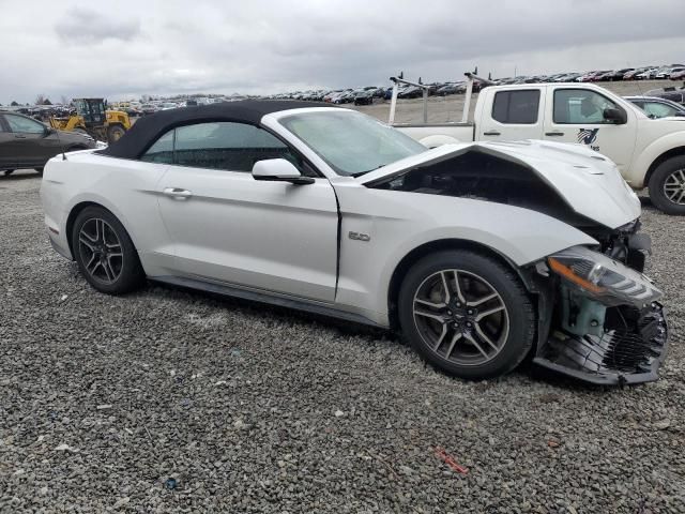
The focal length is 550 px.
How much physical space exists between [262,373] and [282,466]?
823 millimetres

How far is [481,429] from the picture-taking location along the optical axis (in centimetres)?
252

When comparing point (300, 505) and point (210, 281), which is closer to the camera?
point (300, 505)

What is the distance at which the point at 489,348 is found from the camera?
283 centimetres

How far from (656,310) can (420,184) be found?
1.53 metres

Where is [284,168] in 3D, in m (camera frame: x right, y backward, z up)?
(-0.34, -3.15, 0.51)

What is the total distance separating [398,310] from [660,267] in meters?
3.02

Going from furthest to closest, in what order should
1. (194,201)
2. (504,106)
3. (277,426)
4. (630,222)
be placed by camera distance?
1. (504,106)
2. (194,201)
3. (630,222)
4. (277,426)

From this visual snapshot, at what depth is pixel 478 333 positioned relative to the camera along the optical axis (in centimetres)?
283

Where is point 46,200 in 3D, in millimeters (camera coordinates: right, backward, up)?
(-2488, -4602, 472)

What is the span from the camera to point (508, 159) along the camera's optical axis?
2961mm

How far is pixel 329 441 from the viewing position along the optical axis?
2463 millimetres

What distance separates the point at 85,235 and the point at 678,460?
13.6 ft

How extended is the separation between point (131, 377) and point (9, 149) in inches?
466

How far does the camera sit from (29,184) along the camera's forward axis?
12.1 metres

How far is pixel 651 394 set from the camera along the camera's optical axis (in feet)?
9.02

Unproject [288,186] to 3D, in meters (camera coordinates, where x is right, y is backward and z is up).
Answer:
(-0.32, -3.28, 0.42)

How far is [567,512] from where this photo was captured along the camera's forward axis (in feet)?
6.65

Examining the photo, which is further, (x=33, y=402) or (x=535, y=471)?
(x=33, y=402)

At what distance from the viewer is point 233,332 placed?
3619mm

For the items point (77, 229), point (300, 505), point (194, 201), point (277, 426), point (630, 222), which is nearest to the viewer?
point (300, 505)

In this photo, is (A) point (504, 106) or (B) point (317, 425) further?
(A) point (504, 106)

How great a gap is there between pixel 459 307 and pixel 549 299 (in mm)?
444
